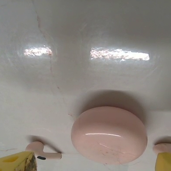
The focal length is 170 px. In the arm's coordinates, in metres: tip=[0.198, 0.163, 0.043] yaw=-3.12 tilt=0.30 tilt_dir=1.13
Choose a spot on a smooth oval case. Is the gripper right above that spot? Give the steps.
Smooth oval case: pixel (108, 134)
Going straight down, the gripper lands at: (98, 142)
Error right in the image ≈ 0.006 m
Error up in the image ≈ 0.008 m
Image right, in the arm's axes = (cos(yaw), sin(yaw)) = (cos(-3.12), sin(-3.12)) = (-1.000, -0.022)
Image up, in the arm's axes = (-sin(yaw), cos(yaw)) = (0.022, -1.000)
Move = error right * image right + error up * image up = 0.006 * (-1.000, -0.022) + 0.008 * (0.022, -1.000) = (-0.006, -0.008) m
Target = tip + move = (0.198, 0.163) + (-0.006, -0.008) = (0.192, 0.155) m
Distance to move = sqrt((-0.006)^2 + (-0.008)^2) = 0.010 m
Lined up (within 0.02 m)? 0.010 < 0.02, so yes
